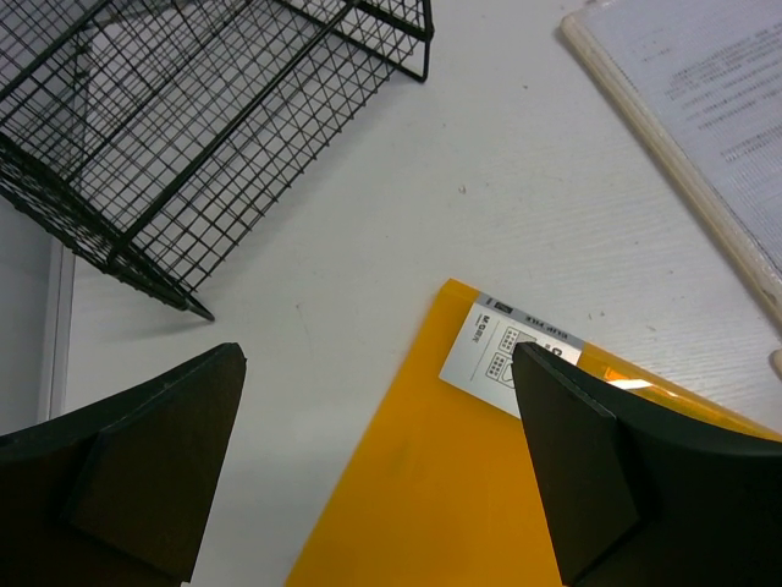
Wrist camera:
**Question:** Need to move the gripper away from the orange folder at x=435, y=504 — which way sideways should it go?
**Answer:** Left.

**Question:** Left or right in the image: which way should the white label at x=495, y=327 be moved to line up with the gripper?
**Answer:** Left.

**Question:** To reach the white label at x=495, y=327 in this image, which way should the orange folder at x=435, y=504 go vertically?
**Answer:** Up.

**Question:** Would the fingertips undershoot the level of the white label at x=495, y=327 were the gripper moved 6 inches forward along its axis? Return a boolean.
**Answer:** False

